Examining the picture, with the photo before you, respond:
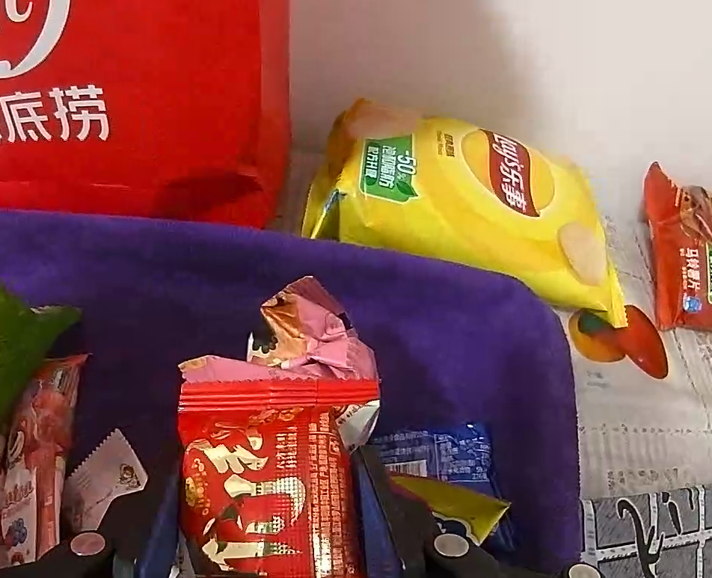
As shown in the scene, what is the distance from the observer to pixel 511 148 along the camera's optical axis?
0.257 metres

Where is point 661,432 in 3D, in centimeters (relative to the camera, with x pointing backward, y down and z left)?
(-20.8, 7.1, -17.5)

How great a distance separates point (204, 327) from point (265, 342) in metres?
0.056

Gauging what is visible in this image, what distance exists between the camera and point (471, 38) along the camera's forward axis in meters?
0.255

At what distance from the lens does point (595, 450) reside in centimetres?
19.4

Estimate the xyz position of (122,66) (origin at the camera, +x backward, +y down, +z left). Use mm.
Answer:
(-144, -88, 83)

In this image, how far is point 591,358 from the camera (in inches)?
9.10

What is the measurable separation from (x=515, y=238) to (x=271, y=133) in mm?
128

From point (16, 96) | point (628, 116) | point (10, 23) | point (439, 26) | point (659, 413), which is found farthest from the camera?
point (628, 116)

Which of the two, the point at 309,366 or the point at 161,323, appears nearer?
the point at 309,366

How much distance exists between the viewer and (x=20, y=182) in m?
0.183

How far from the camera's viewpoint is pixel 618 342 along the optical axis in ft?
0.800

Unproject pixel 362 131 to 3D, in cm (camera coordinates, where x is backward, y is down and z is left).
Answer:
(-23.9, -8.5, -0.6)

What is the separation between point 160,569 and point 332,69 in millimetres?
280

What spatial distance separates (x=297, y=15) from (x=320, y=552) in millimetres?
275

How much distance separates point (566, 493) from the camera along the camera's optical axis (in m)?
0.147

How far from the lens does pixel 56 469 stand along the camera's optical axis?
0.123m

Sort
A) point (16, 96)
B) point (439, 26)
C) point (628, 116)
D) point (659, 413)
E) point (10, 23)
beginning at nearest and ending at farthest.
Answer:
point (10, 23) < point (16, 96) < point (659, 413) < point (439, 26) < point (628, 116)

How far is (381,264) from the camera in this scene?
0.659 feet

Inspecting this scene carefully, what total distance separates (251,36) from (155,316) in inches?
5.10

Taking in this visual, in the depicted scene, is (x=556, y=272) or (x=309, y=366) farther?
(x=556, y=272)
